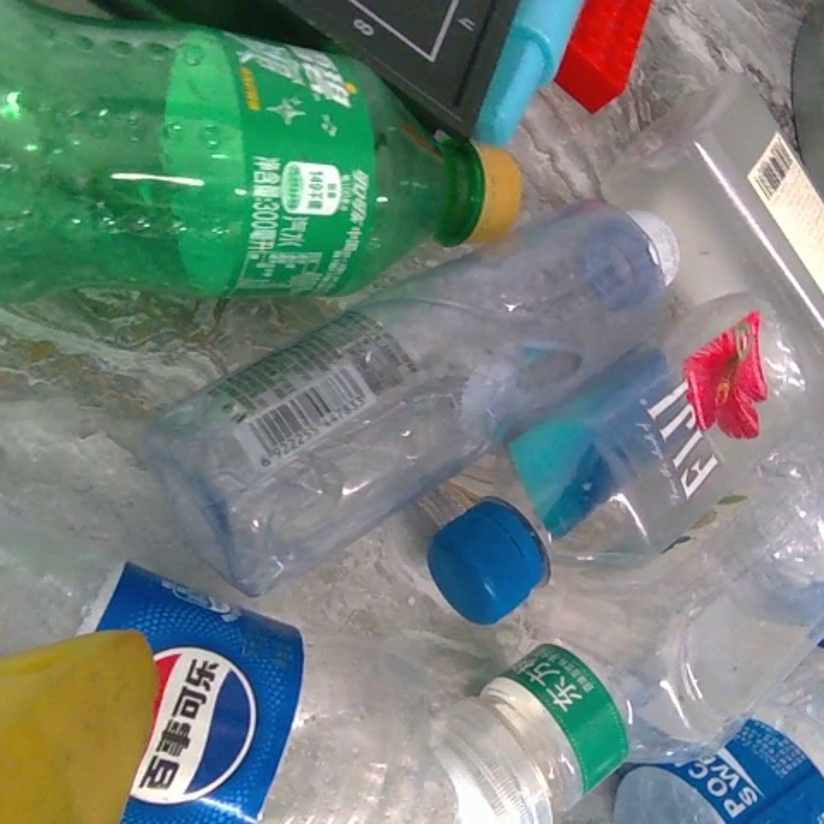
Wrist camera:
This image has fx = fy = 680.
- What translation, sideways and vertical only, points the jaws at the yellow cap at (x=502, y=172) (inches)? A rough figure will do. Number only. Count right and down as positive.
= +0, -2
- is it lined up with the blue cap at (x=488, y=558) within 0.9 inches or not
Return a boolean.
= false
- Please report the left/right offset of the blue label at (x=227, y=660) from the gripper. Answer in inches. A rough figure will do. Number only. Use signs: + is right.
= -2
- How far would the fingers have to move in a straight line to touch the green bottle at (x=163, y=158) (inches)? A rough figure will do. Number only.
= 4
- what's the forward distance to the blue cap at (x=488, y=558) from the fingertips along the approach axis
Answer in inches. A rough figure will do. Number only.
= 3
